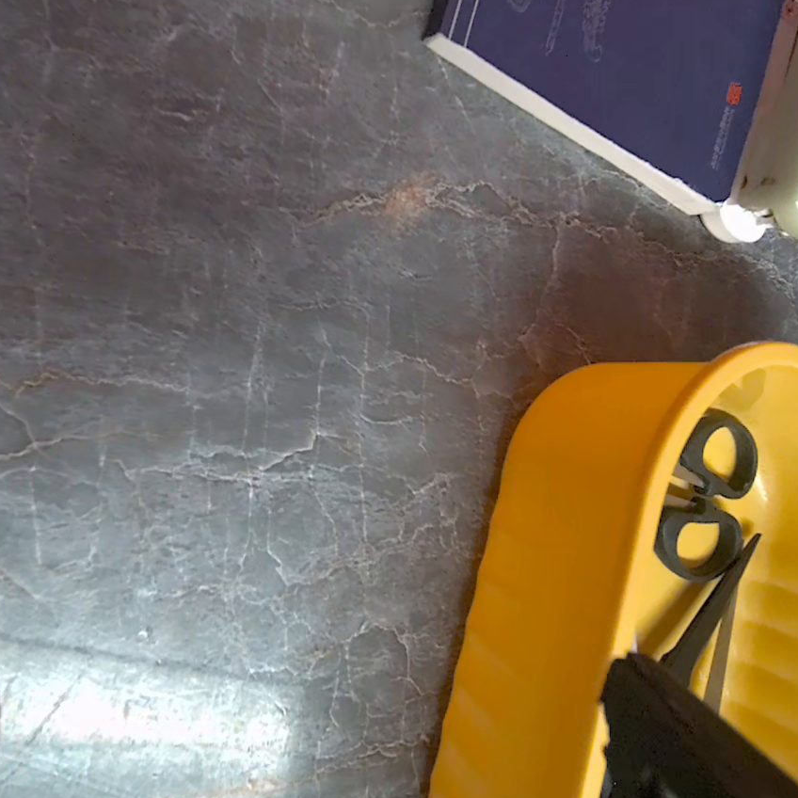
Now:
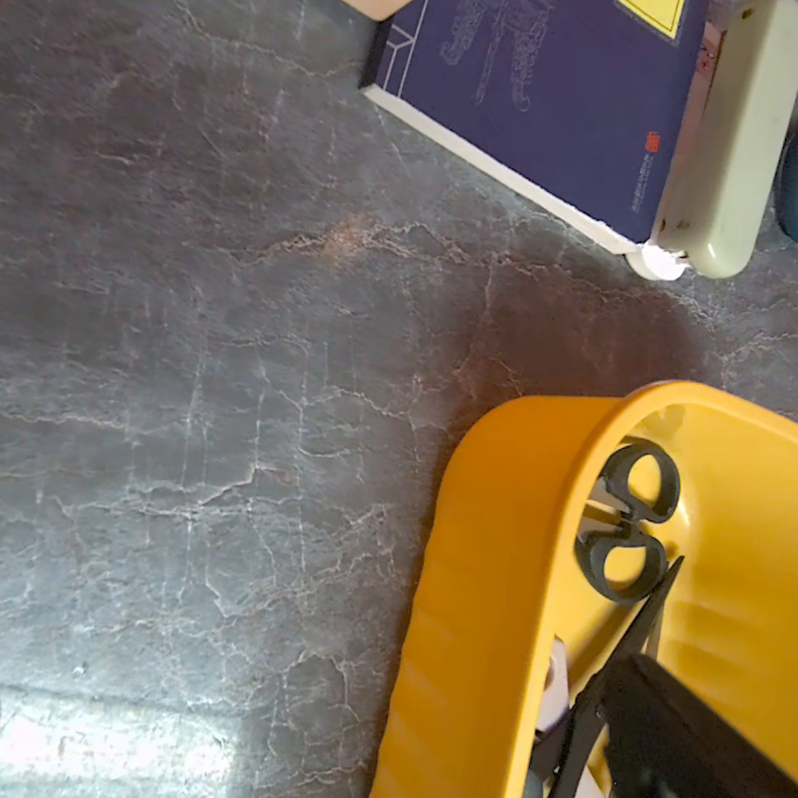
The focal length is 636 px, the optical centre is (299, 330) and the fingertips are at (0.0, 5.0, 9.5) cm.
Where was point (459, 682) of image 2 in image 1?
[528, 656]
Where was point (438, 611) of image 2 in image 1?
[505, 583]
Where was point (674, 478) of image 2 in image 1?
[750, 452]
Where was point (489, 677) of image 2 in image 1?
[561, 651]
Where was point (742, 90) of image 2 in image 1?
out of view
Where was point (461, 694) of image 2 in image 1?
[530, 668]
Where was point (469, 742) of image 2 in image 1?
[539, 716]
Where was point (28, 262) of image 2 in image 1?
[89, 221]
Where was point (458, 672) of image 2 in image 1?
[527, 646]
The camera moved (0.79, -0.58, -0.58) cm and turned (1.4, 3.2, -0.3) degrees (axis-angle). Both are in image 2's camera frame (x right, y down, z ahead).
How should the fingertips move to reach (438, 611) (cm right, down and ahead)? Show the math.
Same point in image 1: (505, 583)
Lens distortion: small
Without the rotation = (505, 583) rotated by (-1.4, -3.2, 0.3) degrees = (467, 598)
Disparity in x = 467 - 438 = 29 px
Pixels from centre = 467 - 299 = 168 px
Depth = (focal length * move right - pixels from centre * move ahead) / disparity = (636 * 0.79 - 168 * (-0.58)) / 29 = (502.44 - (-97.44)) / 29 = 599.88 / 29 = 20.7 cm
Right of the camera: about 4.5 cm
Down from the camera: about 8.6 cm
From the fingertips = (right, down, depth) - fingertips = (4.5, 8.6, 20.7) - (0.0, 5.0, 9.5) = (4.5, 3.6, 11.2) cm
Between the fingers? no
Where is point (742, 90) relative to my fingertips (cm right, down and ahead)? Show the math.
Same point in image 1: out of view, so can't triangulate
Estimated depth: about 23.9 cm
Right of the camera: about 16.7 cm
Down from the camera: about -8.5 cm
From the fingertips = (right, down, depth) - fingertips = (16.7, -8.5, 23.9) - (0.0, 5.0, 9.5) = (16.7, -13.5, 14.4) cm
Between the fingers? no
